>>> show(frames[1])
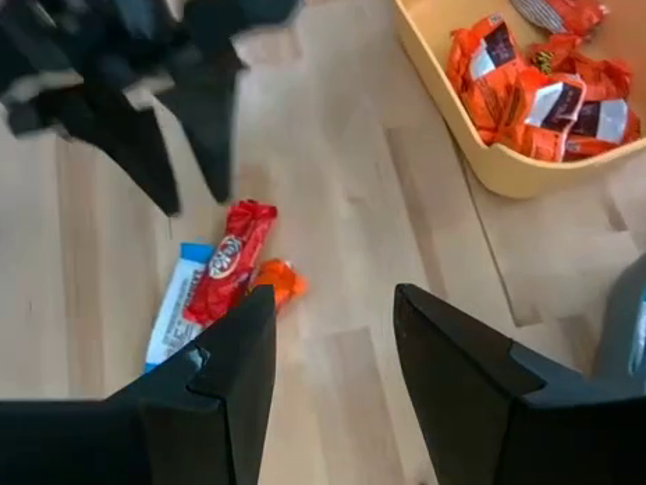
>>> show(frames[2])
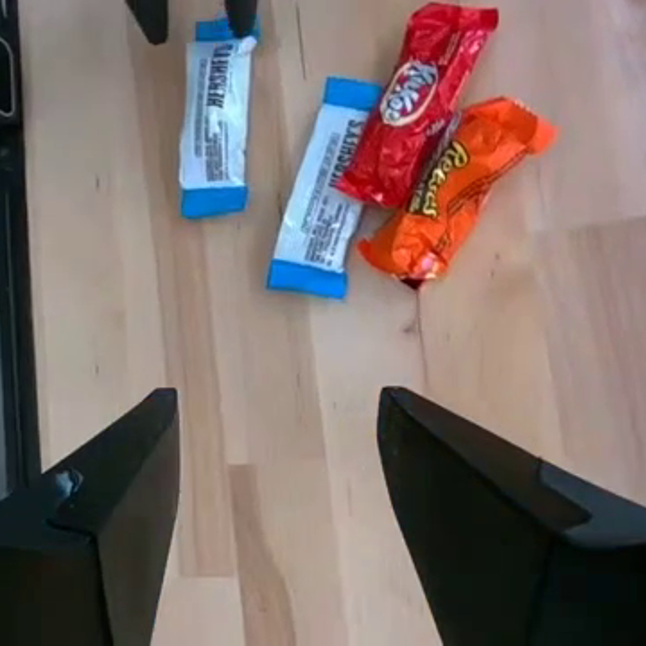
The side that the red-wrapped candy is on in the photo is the right.
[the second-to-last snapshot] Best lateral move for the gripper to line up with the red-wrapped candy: left.
